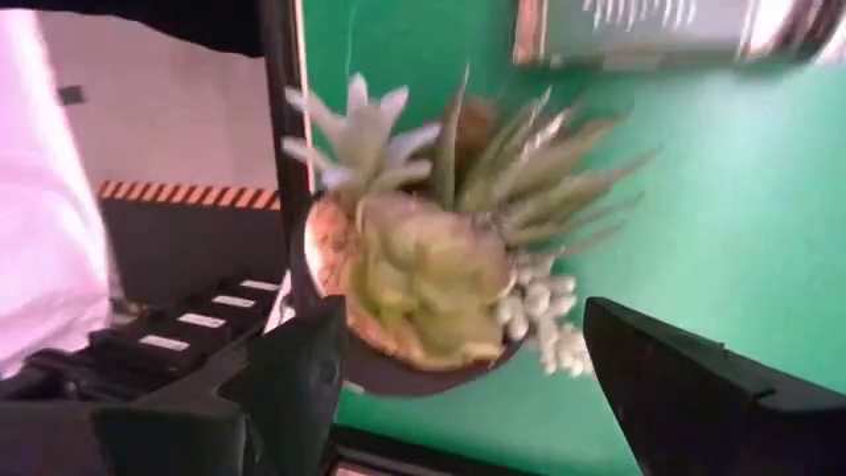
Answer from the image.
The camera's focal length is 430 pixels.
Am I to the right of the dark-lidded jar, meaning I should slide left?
No
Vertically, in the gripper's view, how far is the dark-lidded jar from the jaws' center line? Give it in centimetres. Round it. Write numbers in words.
Up by seven centimetres
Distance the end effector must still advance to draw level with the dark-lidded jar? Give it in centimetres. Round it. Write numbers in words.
Ten centimetres
